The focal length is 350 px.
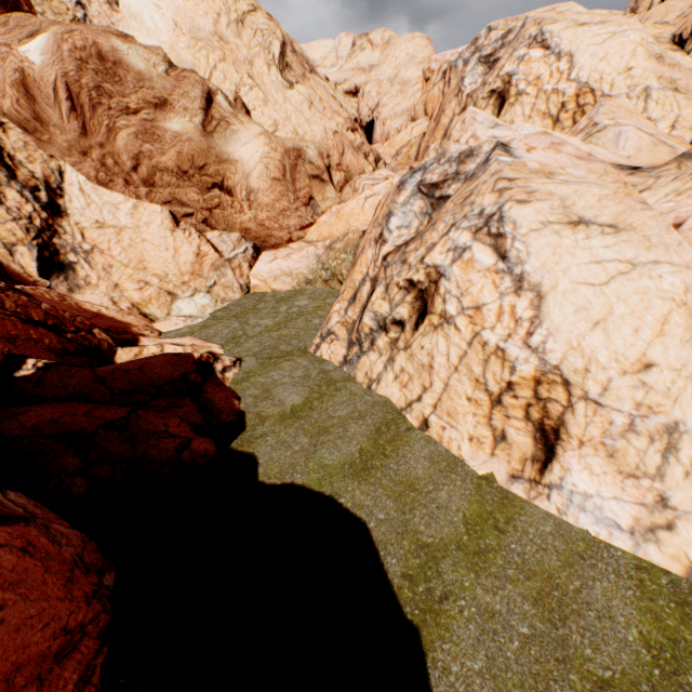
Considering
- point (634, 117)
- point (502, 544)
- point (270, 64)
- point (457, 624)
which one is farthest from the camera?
point (270, 64)

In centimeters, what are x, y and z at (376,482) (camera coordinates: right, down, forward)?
(75, 332, 841)

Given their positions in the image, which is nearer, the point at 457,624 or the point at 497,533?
the point at 457,624

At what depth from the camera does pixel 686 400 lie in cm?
679

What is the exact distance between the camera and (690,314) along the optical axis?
7191mm

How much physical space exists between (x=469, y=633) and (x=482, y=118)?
16997mm

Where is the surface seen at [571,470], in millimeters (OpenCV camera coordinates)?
(4833, 2677, 7418)

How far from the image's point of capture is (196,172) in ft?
67.2

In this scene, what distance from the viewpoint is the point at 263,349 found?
14961mm

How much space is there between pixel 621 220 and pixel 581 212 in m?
0.83

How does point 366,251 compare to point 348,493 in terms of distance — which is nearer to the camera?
point 348,493

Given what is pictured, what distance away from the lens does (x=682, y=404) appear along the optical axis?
6754 millimetres

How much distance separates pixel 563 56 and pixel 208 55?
24664mm

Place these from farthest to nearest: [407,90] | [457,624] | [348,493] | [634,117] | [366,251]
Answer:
[407,90] > [634,117] > [366,251] > [348,493] > [457,624]

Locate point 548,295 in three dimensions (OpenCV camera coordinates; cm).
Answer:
(440, -109, 751)

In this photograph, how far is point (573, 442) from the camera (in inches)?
294

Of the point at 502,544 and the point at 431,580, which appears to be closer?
the point at 431,580

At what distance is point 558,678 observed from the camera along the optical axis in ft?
16.8

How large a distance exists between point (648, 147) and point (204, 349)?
23.9 m

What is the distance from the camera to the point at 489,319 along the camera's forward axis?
8.25 meters

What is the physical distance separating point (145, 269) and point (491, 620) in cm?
2115

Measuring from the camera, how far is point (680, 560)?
20.6ft

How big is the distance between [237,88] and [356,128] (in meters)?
11.1
